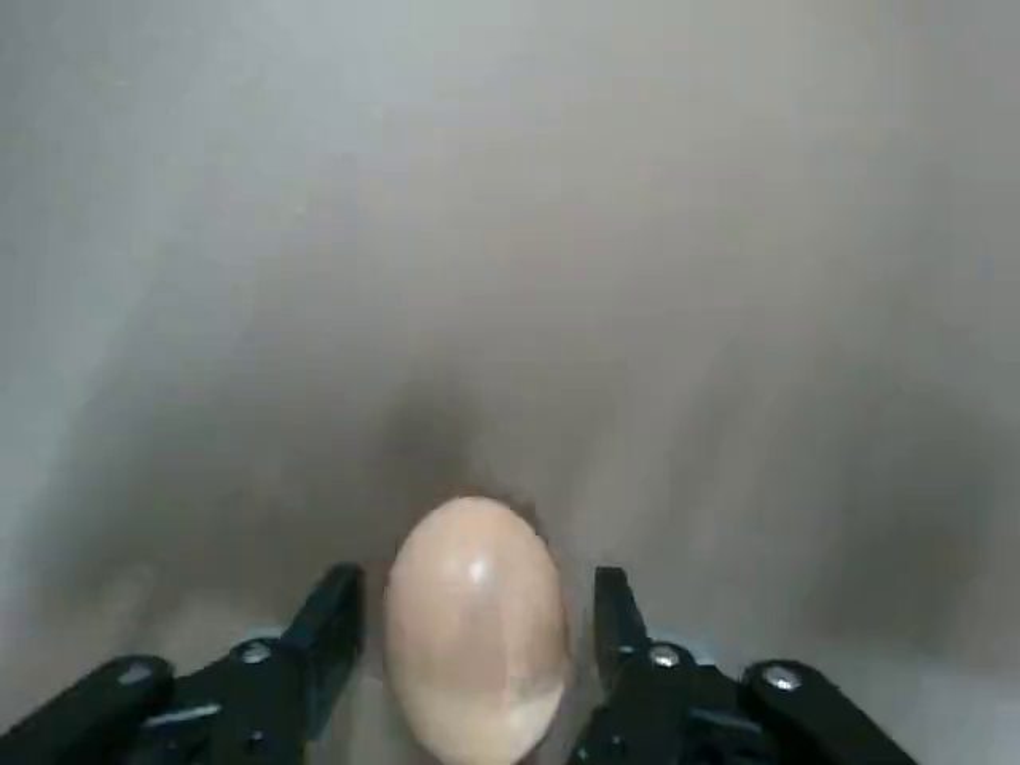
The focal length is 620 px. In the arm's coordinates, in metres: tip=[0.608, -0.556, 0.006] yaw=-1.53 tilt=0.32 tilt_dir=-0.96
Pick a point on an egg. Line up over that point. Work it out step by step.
Egg: at (475, 614)
Going straight down, the gripper lands at: (479, 591)
Offset right in the picture ≈ -0.008 m
Offset up in the picture ≈ 0.005 m, after correcting for the viewing angle (in raw pixels, the point is below the landing spot)
Picture right, in the arm's axes = (cos(yaw), sin(yaw)) = (cos(-1.53), sin(-1.53)) = (0.041, -0.999)
Picture up, in the arm's axes = (-sin(yaw), cos(yaw)) = (0.999, 0.041)
Move = offset right * picture right + offset up * picture up = -0.008 * (0.041, -0.999) + 0.005 * (0.999, 0.041) = (0.005, 0.008) m
Goal = tip + move = (0.608, -0.556) + (0.005, 0.008) = (0.613, -0.548) m
Length of the move = sqrt(0.005^2 + 0.008^2) = 0.009 m
Lined up already (within 0.02 m)? 0.009 < 0.02, so yes
